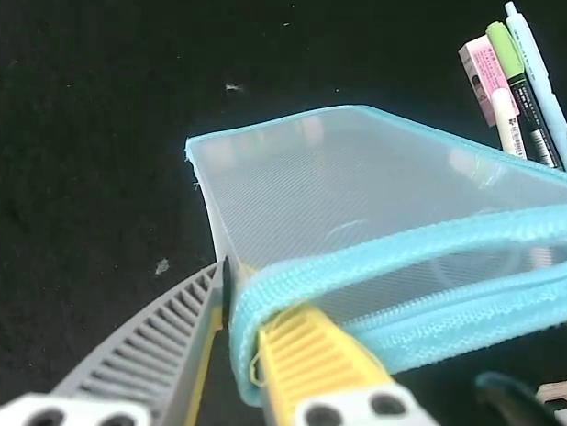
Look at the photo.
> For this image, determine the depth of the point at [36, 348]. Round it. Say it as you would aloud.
Twenty-nine centimetres
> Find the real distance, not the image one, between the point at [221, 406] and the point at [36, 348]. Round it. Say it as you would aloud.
Fourteen centimetres
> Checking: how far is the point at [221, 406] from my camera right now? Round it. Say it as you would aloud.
Twenty-nine centimetres
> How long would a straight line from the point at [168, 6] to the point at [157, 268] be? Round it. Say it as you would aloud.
Nineteen centimetres
